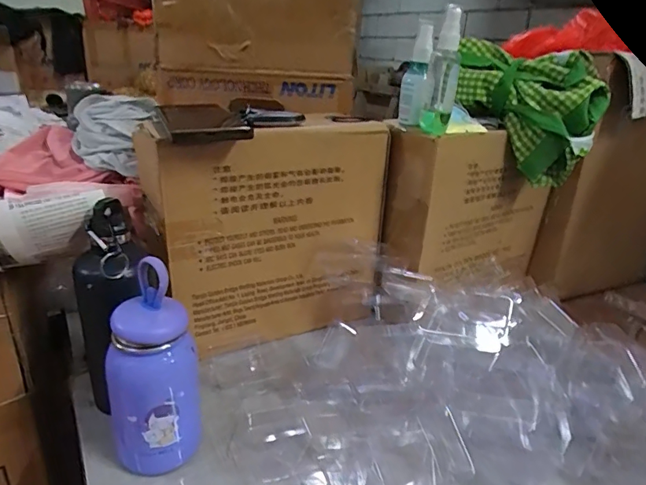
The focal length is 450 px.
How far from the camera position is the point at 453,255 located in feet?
2.06

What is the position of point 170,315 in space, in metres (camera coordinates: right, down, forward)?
(-0.127, 0.061, 0.379)

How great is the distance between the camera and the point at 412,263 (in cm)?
58.8

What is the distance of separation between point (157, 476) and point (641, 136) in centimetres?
79.6

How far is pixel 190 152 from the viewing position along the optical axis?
457 mm

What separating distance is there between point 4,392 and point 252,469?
11.86 inches

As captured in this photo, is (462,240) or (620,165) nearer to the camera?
(462,240)

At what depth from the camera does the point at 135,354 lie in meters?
0.36

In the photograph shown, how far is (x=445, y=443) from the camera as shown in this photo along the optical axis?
429 mm

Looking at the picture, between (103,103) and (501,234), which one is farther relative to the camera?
(501,234)

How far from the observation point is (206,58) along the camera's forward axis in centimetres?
74.6

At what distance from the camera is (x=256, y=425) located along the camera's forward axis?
17.88 inches

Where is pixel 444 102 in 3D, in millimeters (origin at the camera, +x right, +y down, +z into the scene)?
(150, -172, 560)

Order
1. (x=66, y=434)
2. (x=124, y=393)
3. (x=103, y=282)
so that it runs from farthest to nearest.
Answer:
1. (x=66, y=434)
2. (x=103, y=282)
3. (x=124, y=393)

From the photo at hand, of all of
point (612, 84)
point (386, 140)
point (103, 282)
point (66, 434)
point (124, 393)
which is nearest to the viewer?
point (124, 393)

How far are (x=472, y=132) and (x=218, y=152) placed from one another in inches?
12.19

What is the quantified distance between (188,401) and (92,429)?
0.12 meters

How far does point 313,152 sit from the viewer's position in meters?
0.53

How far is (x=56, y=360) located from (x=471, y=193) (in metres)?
0.84

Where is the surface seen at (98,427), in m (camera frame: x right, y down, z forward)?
(-0.227, 0.186, 0.458)

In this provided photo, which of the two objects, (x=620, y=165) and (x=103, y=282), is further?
(x=620, y=165)

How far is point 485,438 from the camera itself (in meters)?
0.43

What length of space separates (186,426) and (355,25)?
630 millimetres
